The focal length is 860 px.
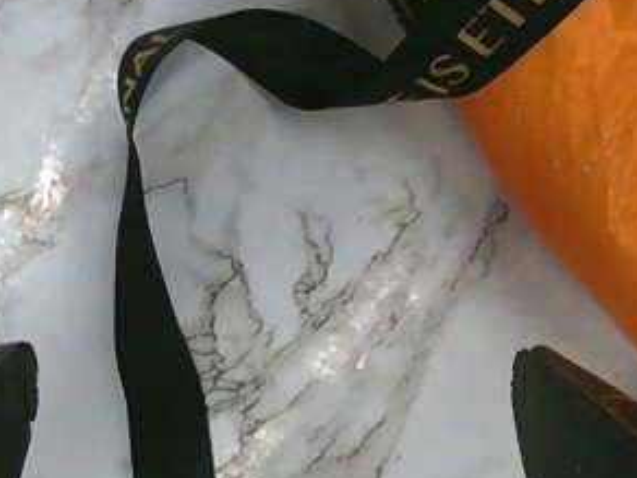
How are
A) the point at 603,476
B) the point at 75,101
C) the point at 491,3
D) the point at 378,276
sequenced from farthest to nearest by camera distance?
the point at 378,276 → the point at 75,101 → the point at 491,3 → the point at 603,476

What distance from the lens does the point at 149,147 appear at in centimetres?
24.2

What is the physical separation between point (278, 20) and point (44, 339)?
113 mm

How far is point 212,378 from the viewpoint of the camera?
256mm

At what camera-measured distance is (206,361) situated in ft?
0.835

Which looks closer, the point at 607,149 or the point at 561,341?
the point at 607,149

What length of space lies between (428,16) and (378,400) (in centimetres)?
12.1

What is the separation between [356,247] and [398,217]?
15 millimetres

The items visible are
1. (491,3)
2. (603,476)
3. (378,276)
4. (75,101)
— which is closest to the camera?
(603,476)

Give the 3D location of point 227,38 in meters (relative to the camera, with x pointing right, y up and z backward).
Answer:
(-0.025, 0.055, -0.234)

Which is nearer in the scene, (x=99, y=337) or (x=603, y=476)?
(x=603, y=476)

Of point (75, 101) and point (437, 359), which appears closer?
point (75, 101)

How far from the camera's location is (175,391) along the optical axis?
0.254 m

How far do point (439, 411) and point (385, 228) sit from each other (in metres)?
0.061

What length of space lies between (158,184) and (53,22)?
0.052 meters

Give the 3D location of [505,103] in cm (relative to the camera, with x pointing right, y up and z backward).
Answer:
(4.5, 3.3, -20.9)

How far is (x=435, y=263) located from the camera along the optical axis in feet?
0.850

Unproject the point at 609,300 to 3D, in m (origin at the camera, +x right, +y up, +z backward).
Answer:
(0.078, -0.016, -0.228)

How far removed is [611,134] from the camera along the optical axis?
0.207 m

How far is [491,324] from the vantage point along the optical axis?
0.265m

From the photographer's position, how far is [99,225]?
0.799 feet

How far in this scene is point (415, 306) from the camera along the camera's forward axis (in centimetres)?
26.0

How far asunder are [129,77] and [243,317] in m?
0.077
